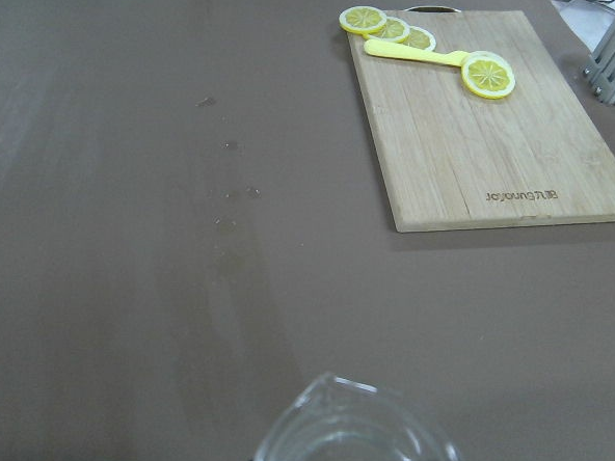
what depth is the spot at (429, 159) at
Answer in centimeters. Just the number.
Answer: 46.4
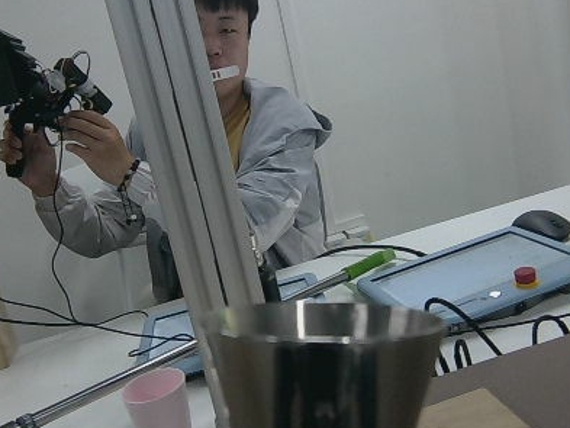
what depth is the spot at (2, 393) at
Answer in centimeters. Just the number.
Answer: 102.8
